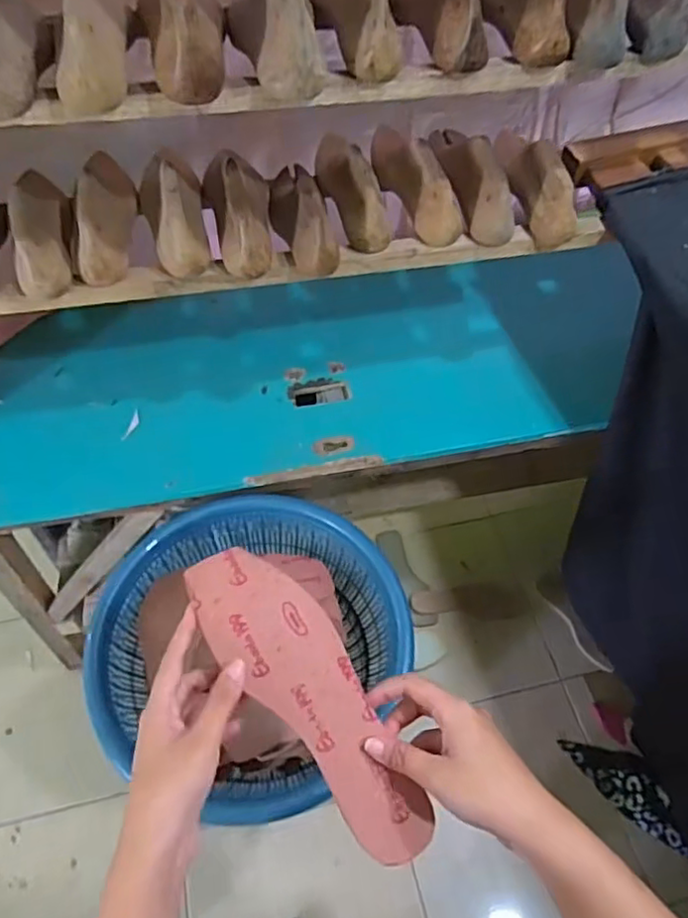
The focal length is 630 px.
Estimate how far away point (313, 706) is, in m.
0.436
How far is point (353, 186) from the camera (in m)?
0.752
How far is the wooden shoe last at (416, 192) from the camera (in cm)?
79.2
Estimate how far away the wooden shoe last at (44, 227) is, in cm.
72.8
